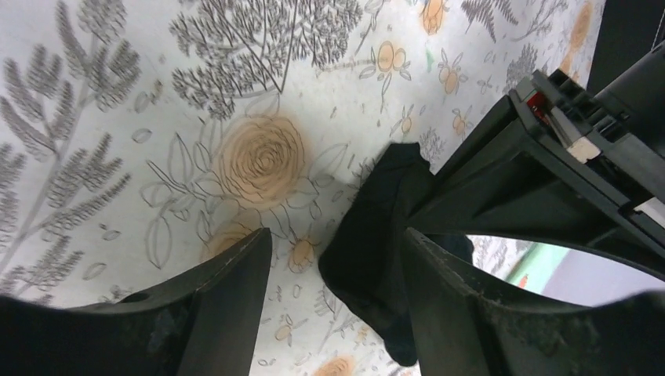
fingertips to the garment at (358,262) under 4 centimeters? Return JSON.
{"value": true}
